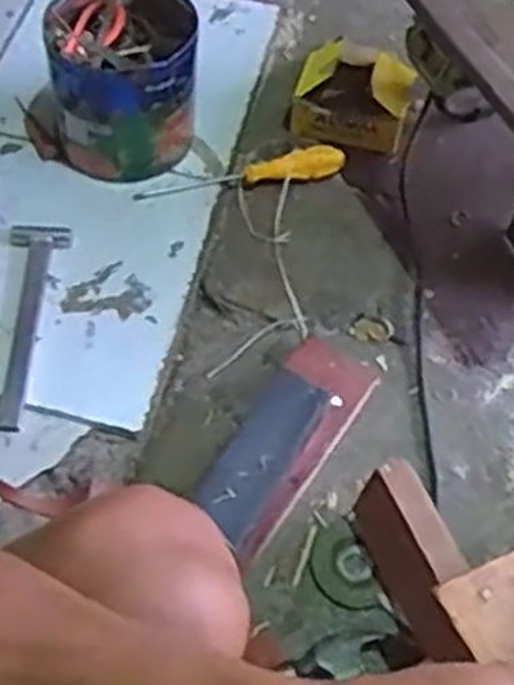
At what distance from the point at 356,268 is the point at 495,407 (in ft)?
0.603

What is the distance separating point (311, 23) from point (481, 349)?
479mm

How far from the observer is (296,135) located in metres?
1.009

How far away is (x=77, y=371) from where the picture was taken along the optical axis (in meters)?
0.844

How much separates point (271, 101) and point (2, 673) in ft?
2.718

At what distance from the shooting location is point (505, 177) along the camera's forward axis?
1.000 meters

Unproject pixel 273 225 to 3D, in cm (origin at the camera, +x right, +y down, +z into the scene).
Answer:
(1.6, -11.9, 96.8)

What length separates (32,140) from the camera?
3.220ft

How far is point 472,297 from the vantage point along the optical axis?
0.927 metres

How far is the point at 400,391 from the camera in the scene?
2.867ft

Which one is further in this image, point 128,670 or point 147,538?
point 147,538

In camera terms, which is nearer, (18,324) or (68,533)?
(68,533)

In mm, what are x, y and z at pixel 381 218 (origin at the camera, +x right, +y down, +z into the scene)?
(125, -127, 975)

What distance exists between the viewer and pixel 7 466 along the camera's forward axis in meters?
0.788

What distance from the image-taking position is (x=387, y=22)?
118.3 centimetres

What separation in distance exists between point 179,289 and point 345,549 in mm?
285

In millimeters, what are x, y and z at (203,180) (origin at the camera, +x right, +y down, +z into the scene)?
(-54, -167, 974)

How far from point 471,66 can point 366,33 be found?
0.424 meters

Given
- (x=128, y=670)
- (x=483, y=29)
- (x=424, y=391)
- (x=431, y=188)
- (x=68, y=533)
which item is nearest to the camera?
(x=128, y=670)

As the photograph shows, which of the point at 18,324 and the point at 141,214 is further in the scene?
the point at 141,214

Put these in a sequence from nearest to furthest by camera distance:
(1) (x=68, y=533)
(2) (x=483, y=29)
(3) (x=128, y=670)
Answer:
(3) (x=128, y=670), (1) (x=68, y=533), (2) (x=483, y=29)

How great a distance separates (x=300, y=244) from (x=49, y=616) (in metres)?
0.644

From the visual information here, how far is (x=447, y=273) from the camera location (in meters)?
0.943
